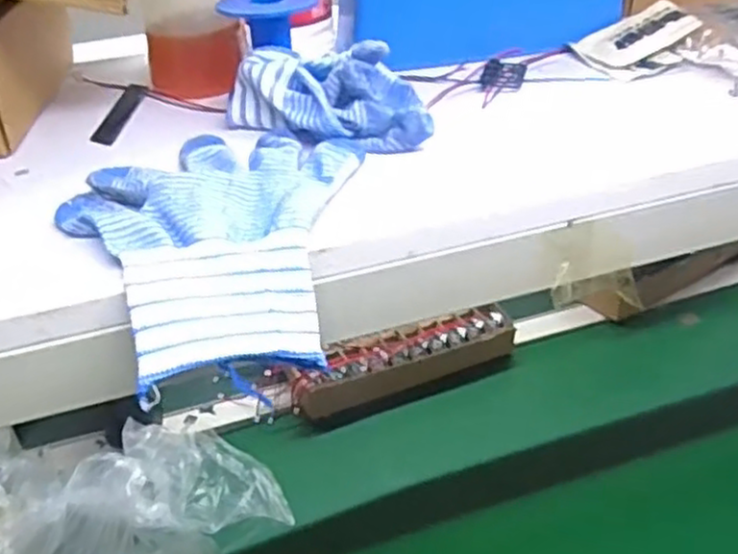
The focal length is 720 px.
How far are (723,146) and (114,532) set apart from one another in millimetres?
641

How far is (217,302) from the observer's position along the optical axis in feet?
0.968

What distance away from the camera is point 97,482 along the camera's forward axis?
2.475 ft

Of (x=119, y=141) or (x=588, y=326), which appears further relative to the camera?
(x=588, y=326)

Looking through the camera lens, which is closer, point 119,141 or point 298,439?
point 119,141

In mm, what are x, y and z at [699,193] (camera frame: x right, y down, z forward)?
(170, -43, 379)

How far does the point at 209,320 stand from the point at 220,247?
0.034 meters

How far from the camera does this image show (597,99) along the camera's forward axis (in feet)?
1.487

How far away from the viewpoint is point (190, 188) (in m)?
0.334

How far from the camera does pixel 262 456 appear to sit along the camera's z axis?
906mm

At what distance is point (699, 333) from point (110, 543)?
90.0 cm

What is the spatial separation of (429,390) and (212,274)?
69.1 centimetres

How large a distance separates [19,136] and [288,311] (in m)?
0.234

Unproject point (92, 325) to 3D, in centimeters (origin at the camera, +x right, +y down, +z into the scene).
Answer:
(-11.5, 2.0, 29.4)

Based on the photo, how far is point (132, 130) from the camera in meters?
0.440

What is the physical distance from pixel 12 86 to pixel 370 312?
9.99 inches

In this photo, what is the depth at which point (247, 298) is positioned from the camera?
29.7 centimetres

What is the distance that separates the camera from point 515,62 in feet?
1.638

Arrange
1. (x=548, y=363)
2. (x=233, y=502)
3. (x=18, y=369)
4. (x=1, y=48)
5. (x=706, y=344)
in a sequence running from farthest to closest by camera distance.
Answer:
(x=706, y=344), (x=548, y=363), (x=233, y=502), (x=1, y=48), (x=18, y=369)

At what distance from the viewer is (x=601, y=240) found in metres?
0.372

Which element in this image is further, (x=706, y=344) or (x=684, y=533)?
(x=706, y=344)

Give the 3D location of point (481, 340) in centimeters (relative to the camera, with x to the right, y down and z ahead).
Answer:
(14.9, 8.5, 96.0)

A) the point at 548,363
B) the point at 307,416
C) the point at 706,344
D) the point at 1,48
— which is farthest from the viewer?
the point at 706,344
